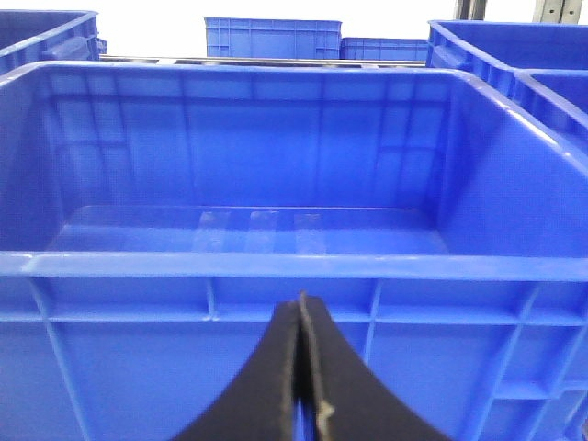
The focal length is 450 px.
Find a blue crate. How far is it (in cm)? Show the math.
Location: (231, 37)
Edge pixels: (207, 36), (340, 40)
Apparent size = √((340 − 207)² + (40 − 36)²) = 133 px
True size ≈ 33.9 cm
Depth = focal length × true size / apparent size = 450 × 33.9 / 133 = 114.7 cm
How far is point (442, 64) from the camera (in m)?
0.61
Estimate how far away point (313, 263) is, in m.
0.17
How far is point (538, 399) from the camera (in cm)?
21.1
